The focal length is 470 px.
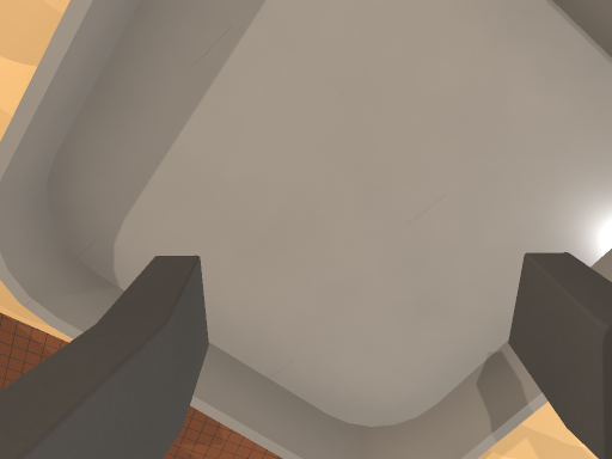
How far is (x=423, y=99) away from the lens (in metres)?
0.25

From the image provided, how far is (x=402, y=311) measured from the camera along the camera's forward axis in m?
0.30

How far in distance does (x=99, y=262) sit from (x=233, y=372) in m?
0.11

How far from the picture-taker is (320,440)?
1.003 feet

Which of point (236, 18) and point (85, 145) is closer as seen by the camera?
point (236, 18)

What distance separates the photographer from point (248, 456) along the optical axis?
354mm

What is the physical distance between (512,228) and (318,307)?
0.13 metres

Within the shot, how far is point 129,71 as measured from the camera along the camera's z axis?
0.25 meters

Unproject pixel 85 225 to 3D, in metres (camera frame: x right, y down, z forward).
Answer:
(-0.133, -0.003, 0.281)

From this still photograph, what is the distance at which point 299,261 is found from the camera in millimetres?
286

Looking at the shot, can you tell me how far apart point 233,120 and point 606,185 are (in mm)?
213

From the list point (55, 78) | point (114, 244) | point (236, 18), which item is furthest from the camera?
point (114, 244)

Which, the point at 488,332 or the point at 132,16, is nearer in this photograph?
the point at 132,16

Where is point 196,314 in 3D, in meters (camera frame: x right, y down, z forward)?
(-0.022, 0.017, 0.095)

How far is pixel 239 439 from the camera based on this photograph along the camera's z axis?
34.8 cm

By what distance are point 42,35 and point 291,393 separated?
0.862 ft

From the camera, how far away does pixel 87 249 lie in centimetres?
28.7

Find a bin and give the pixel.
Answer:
[320, 199]
